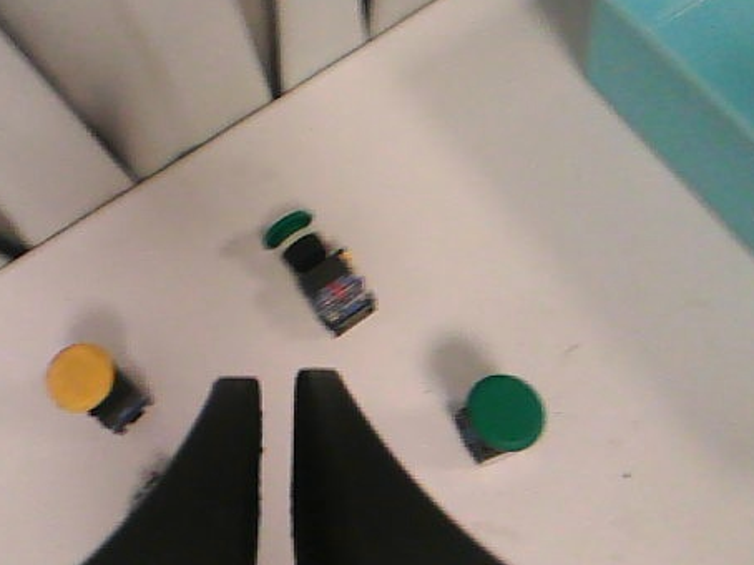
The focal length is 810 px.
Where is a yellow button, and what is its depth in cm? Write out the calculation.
Pixel: (83, 368)
Opposite edges: (80, 343), (80, 411)
Span in pixels = 411 - 343 = 68 px
Real span ~ 3.7 cm
Depth = focal length * real span / span in pixels = 810 * 3.7 / 68 = 44.1 cm
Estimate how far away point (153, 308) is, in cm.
54.5
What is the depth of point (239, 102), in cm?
56.7
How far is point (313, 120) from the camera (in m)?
0.579
